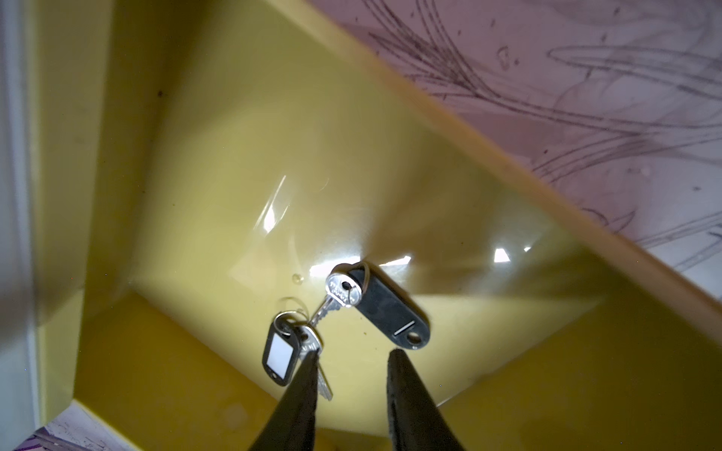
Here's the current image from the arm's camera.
Let me know the depth of the surface at column 508, row 418. I need it in mm. Format: JSON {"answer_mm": 101}
Tell me how far into the scene the surface at column 265, row 178 sits, measured from the camera. I need it in mm. Format: JSON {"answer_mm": 115}
Distance of the surface at column 236, row 113 relative to the surface at column 620, row 40, in mm? Format: JSON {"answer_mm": 131}
Going by depth from the camera, is the surface at column 236, row 113 the nearer one relative to the surface at column 610, row 164? Format: JSON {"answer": false}
